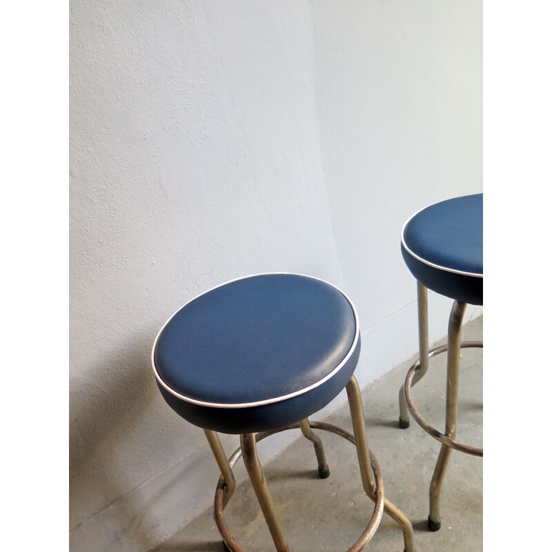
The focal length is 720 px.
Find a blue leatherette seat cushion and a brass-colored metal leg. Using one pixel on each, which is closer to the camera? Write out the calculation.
Blue leatherette seat cushion: at (257, 352), depth ≈ 124.0 cm
Brass-colored metal leg: at (450, 408), depth ≈ 156.7 cm
Depths: 124.0 < 156.7
Answer: blue leatherette seat cushion
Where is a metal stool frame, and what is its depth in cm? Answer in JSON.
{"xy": [450, 395], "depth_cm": 156.0}
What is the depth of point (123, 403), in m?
1.583
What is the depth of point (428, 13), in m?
1.763
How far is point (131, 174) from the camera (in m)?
1.442
